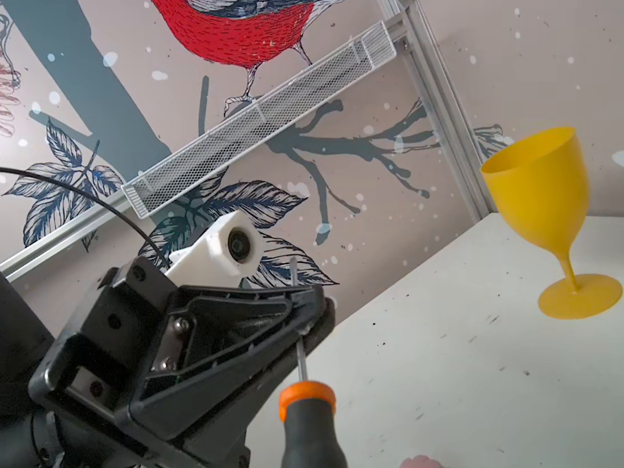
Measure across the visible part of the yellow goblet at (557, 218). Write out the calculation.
Physical size ~ 18.3 cm
Endpoints: (523, 139), (598, 313)
Apparent size = sqrt((598 - 523)**2 + (313 - 139)**2) = 189 px
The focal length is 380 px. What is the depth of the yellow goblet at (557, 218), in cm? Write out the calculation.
Distance from the camera = focal length * physical size / apparent size = 380 * 18.3 / 189 = 36.8 cm
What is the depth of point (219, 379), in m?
0.144
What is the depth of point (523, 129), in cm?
60.1
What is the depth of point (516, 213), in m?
0.373
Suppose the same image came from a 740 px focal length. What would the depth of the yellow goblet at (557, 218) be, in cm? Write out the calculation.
Distance from the camera = focal length * physical size / apparent size = 740 * 18.3 / 189 = 71.7 cm
